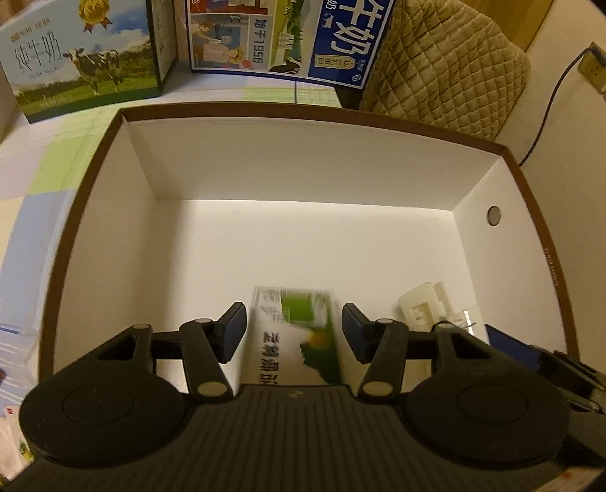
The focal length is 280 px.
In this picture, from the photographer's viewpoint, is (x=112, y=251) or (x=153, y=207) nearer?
(x=112, y=251)

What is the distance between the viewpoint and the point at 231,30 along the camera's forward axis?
0.304 m

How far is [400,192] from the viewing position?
270 millimetres

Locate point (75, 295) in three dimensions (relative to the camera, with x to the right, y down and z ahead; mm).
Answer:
(-122, 30, 119)

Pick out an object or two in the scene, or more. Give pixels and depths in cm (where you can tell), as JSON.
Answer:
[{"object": "quilted beige cover", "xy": [443, 72], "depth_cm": 39.3}, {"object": "blue milk case", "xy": [288, 38], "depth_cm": 31.8}, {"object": "wall socket", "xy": [593, 68]}]

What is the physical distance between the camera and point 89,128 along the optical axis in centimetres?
29.6

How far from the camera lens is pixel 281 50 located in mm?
337

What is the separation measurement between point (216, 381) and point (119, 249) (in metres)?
0.162

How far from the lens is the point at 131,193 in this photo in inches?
7.77

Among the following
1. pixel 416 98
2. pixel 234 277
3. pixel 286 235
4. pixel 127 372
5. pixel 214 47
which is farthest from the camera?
pixel 416 98

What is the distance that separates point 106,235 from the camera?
159 millimetres

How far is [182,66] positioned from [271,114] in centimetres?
32.9

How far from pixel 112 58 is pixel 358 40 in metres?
0.336

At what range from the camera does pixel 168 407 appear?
0.164 feet

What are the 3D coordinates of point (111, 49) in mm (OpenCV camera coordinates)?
(-238, -247, 242)

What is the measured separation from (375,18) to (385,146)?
228 millimetres

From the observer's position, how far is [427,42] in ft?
1.167

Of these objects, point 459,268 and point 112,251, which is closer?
point 112,251
